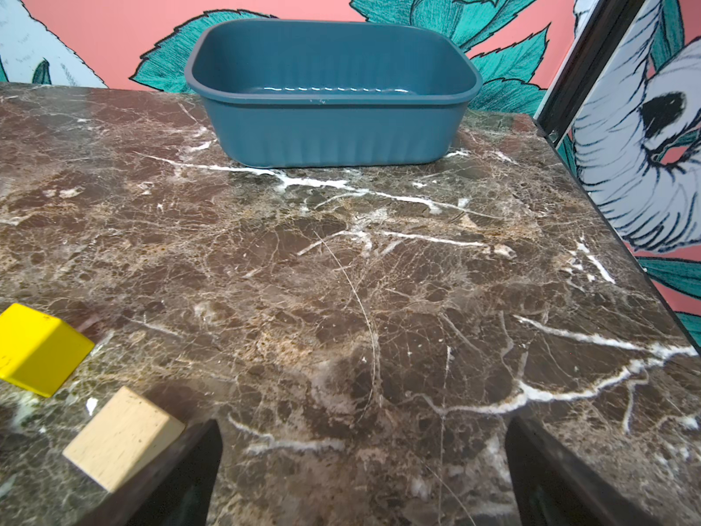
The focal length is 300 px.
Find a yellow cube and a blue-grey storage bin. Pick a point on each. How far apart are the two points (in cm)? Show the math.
Yellow cube: at (27, 349), depth ≈ 13.6 cm
Blue-grey storage bin: at (302, 79), depth ≈ 33.8 cm
Offset in the image plane ≈ 25.5 cm
Depth offset = 33.8 − 13.6 = 20.2 cm
Straight-line distance = √(offset in the image plane² + depth offset²) = √(25.5² + 20.2²) = 32.5 cm
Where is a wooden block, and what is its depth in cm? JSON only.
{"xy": [129, 431], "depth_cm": 12.8}
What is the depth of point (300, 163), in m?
0.266
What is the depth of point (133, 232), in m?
0.218
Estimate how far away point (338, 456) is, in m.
0.145
